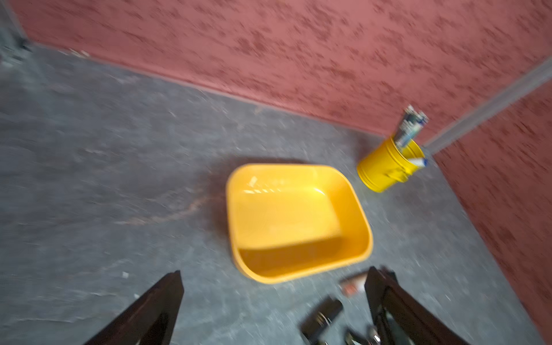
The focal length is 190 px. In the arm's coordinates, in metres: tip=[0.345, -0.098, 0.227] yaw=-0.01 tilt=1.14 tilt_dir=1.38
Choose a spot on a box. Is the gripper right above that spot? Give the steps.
Box: at (295, 220)
Going straight down, the gripper lands at: (214, 308)
Gap right in the image ≈ 0.127 m
Gap up in the image ≈ 0.130 m
Image right, in the arm's axes = (cos(yaw), sin(yaw)) = (cos(-0.01), sin(-0.01)) = (1.000, -0.010)
Image up, in the arm's axes = (-sin(yaw), cos(yaw)) = (0.010, 1.000)
Move = gap right * image right + gap up * image up = 0.127 * (1.000, -0.010) + 0.130 * (0.010, 1.000) = (0.128, 0.129) m
New position = tip + move = (0.345, -0.098) + (0.128, 0.129) = (0.473, 0.031) m
Length of the move = sqrt(0.128^2 + 0.129^2) = 0.182 m
Lined up (within 0.02 m)? 0.182 >= 0.02, so no
